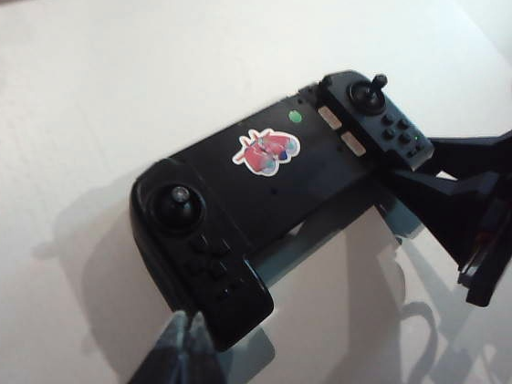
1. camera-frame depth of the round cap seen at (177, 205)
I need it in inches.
8.8 inches.
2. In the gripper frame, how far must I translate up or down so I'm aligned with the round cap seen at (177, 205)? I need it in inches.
Down 1.9 inches.
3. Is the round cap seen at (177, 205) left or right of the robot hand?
Left.
